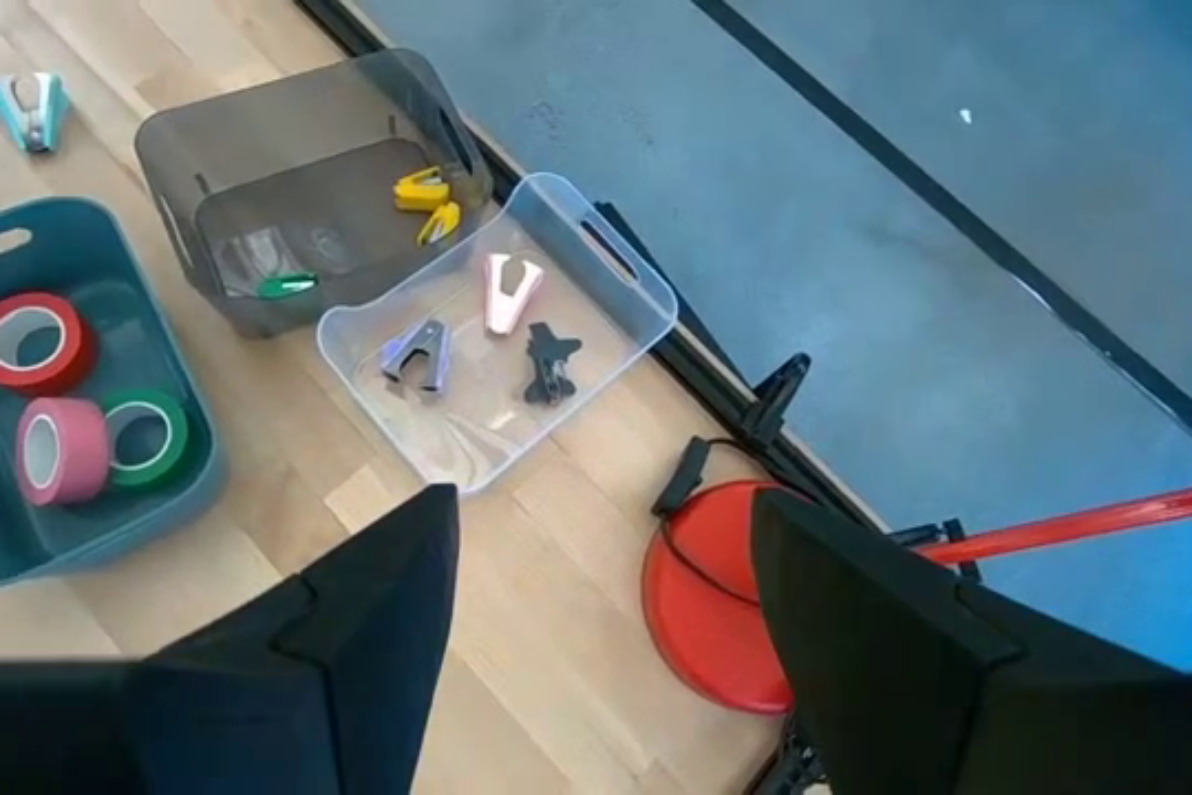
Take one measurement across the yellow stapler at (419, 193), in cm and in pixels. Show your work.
Real span ≈ 3.9 cm
Opposite edges: (396, 201), (447, 184)
Span in pixels = √((447 − 396)² + (201 − 184)²) = 54 px
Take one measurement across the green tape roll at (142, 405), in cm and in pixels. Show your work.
Real span ≈ 6.1 cm
Opposite edges: (143, 389), (151, 486)
Span in pixels = √((151 − 143)² + (486 − 389)²) = 97 px
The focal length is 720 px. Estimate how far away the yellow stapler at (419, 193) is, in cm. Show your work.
Distance from the camera = focal length × real span / span in pixels = 720 × 3.9 / 54 = 52.0 cm
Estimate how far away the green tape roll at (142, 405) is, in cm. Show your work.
Distance from the camera = focal length × real span / span in pixels = 720 × 6.1 / 97 = 45.3 cm
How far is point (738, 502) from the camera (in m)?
0.478
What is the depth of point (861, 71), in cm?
186.7
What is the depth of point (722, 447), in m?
0.513
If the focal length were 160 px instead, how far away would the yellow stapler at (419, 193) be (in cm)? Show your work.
Distance from the camera = focal length × real span / span in pixels = 160 × 3.9 / 54 = 11.6 cm
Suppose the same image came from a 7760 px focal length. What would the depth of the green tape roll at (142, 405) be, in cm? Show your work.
Distance from the camera = focal length × real span / span in pixels = 7760 × 6.1 / 97 = 488.0 cm
